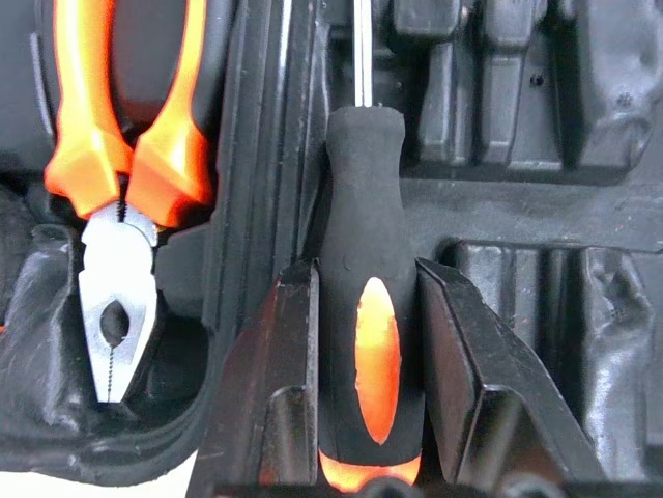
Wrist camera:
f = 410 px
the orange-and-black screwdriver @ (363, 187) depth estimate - 8 cm
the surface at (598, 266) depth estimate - 9 cm
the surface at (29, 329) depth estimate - 10 cm
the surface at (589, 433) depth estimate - 9 cm
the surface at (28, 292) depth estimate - 10 cm
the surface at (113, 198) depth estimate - 10 cm
